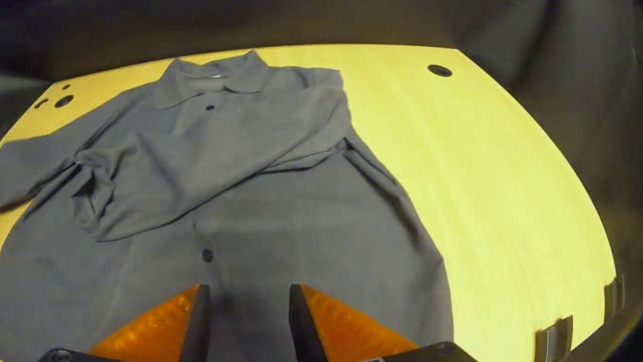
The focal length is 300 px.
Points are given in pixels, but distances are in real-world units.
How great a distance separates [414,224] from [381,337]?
0.21 meters

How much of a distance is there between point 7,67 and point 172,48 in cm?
47.6

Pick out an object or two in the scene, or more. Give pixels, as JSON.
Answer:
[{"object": "table", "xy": [506, 194]}]

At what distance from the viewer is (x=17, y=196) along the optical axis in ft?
0.83

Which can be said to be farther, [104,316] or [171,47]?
[171,47]

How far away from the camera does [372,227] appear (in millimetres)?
299

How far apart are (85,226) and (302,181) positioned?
260mm

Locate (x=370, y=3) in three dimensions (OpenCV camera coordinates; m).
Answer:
(0.130, -0.404, 0.506)

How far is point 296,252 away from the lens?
0.27 meters

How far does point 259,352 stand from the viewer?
20.2 cm

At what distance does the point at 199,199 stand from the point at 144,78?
41.5 cm

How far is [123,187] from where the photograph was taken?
0.29m

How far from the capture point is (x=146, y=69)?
526 mm

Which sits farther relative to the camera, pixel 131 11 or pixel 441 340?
pixel 131 11

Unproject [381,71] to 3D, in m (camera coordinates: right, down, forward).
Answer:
(0.130, -0.238, 0.544)

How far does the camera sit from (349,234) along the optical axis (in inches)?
11.49

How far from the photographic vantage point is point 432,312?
0.24 m

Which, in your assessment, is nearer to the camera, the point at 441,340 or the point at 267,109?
the point at 441,340
